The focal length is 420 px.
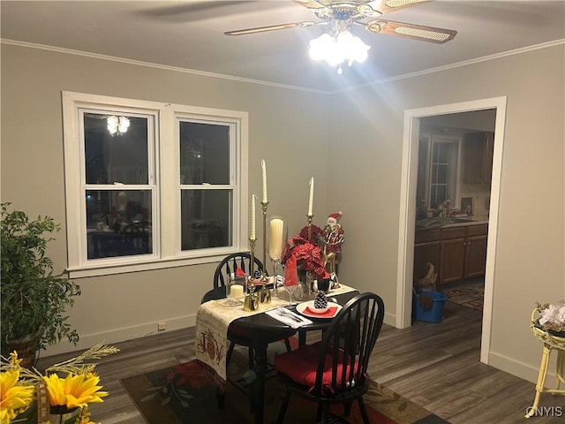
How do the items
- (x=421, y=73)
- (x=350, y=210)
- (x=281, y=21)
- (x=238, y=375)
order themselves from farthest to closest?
(x=350, y=210)
(x=421, y=73)
(x=238, y=375)
(x=281, y=21)

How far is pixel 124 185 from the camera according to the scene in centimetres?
375

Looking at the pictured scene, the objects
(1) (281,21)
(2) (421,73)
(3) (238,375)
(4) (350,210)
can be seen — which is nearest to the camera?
(1) (281,21)

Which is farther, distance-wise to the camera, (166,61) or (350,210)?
(350,210)

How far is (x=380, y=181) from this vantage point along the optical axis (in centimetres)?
429

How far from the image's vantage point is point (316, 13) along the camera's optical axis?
189 centimetres

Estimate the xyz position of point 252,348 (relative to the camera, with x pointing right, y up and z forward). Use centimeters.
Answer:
(-18, -83, 258)

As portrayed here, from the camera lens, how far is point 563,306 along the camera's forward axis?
2627mm

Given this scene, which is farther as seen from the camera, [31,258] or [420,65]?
[420,65]

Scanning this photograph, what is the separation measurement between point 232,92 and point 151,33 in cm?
135

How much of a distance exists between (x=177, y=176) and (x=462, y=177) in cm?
421

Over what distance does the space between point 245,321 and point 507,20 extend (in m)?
2.34

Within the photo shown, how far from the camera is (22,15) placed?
2564 mm

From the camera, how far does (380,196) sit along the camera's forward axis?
430cm

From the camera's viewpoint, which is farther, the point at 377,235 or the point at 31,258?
the point at 377,235

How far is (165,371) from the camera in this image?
10.6 feet

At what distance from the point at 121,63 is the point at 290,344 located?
8.86 ft

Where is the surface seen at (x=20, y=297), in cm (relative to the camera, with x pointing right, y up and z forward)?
(-169, -55, 273)

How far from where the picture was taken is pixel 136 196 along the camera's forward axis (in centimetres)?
386

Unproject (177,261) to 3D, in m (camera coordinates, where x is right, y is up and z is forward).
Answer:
(-1.00, -0.48, 4.02)

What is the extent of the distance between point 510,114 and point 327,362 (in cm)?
234

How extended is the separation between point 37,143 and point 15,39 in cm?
75

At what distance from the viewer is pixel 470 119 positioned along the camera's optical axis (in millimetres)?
5723
